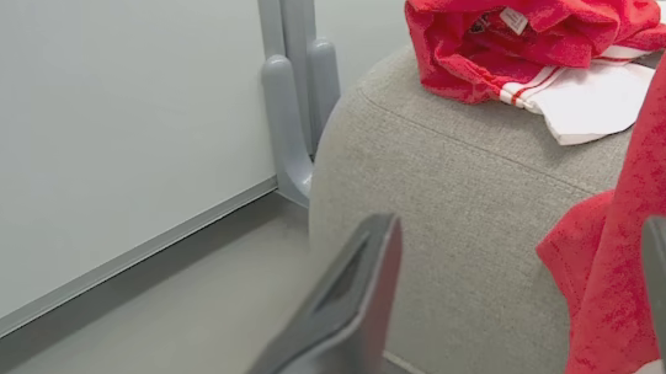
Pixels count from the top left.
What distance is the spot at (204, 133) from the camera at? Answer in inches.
about 28.9 in
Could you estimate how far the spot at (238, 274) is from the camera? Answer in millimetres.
about 800 mm
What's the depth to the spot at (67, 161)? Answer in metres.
about 0.643 m
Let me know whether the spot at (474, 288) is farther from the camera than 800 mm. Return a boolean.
false
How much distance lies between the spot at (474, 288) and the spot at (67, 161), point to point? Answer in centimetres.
about 41.9 cm
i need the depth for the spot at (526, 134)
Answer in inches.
about 15.5 in
